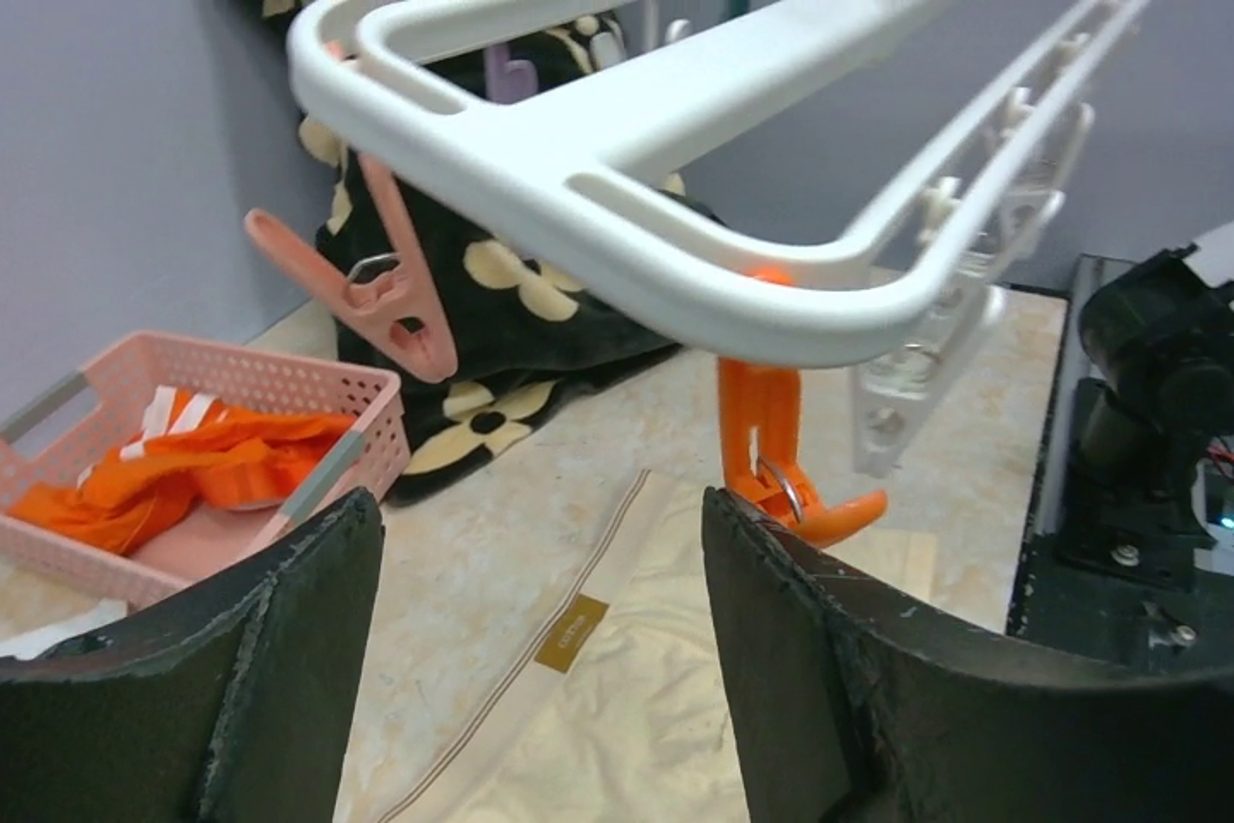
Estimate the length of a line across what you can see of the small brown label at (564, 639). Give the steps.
Real span ≈ 5.2 cm
Edge pixels: (548, 665), (593, 598)
Span in pixels = √((593 − 548)² + (665 − 598)²) = 81 px
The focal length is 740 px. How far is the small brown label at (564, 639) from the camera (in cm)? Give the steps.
Distance from the camera = focal length × real span ÷ span in pixels = 740 × 5.2 ÷ 81 = 47.5 cm
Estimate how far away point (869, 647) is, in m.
0.074
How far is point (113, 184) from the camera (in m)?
0.656
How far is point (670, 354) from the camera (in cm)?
67.6
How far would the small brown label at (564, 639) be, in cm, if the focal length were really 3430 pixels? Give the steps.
Distance from the camera = focal length × real span ÷ span in pixels = 3430 × 5.2 ÷ 81 = 220.2 cm
